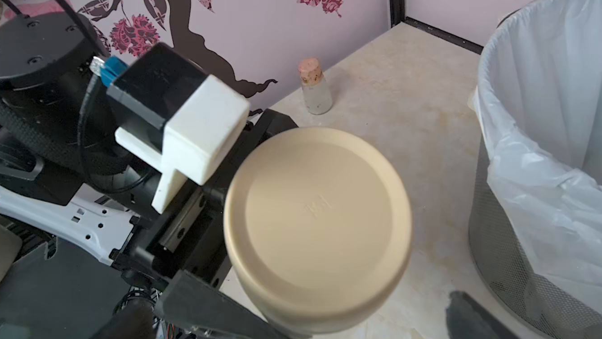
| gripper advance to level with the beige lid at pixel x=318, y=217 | 39 mm. |
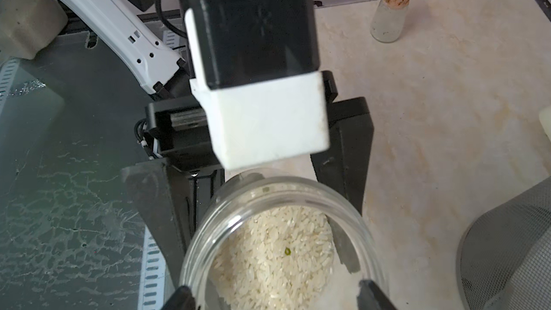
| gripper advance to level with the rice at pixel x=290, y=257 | 48 mm. |
